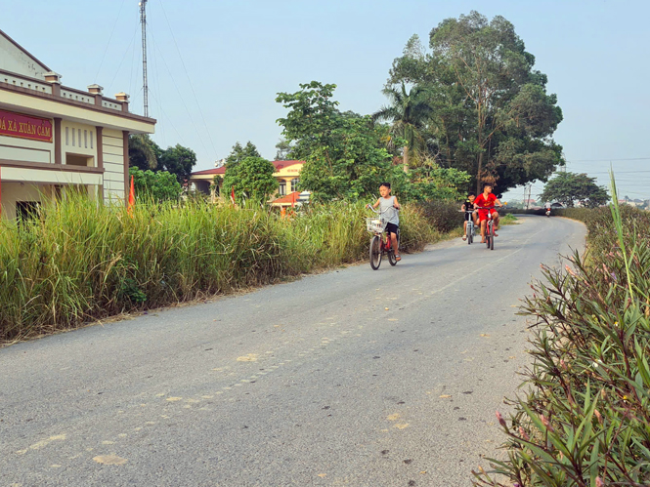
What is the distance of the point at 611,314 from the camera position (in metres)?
2.41

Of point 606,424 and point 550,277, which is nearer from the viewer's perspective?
point 606,424

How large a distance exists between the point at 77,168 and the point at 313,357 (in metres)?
16.7

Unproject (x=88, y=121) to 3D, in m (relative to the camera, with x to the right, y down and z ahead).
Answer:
(-8.35, -4.33, 22.38)

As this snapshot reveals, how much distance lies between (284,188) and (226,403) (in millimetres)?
73910

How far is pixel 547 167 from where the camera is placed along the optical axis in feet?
184

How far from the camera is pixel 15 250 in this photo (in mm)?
6834

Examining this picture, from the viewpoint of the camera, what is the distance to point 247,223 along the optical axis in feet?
35.1

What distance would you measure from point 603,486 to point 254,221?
31.6 ft

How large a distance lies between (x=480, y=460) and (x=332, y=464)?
2.61 feet

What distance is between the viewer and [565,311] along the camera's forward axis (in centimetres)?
385

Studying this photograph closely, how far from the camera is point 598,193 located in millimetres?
76112

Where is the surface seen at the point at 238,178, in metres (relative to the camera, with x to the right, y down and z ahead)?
(-6.61, -5.07, 48.35)

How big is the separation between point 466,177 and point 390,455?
111ft

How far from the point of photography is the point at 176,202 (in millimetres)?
10673

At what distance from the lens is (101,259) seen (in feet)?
25.4

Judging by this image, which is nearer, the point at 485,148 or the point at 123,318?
the point at 123,318

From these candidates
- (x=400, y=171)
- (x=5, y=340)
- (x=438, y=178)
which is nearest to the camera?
(x=5, y=340)

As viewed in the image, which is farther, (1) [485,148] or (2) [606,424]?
(1) [485,148]

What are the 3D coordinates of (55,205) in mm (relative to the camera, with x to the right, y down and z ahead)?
(-3402, -485, 8032)

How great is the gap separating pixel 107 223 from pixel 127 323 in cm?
147

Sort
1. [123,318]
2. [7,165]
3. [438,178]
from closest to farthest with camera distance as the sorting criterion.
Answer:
[123,318], [7,165], [438,178]

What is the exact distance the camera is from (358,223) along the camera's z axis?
16.0m
